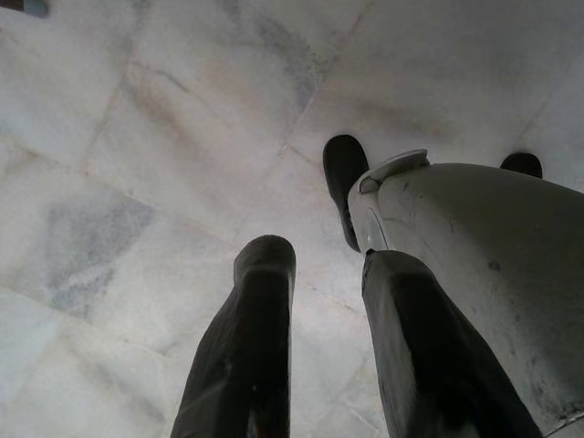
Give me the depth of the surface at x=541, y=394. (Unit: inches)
3.6 in
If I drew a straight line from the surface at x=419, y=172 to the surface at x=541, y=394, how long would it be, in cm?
13.6 cm
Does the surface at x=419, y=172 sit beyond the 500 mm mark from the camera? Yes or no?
no
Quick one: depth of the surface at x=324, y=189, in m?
0.619 m
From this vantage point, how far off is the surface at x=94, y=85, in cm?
60.0 cm
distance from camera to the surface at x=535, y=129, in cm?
58.7 cm
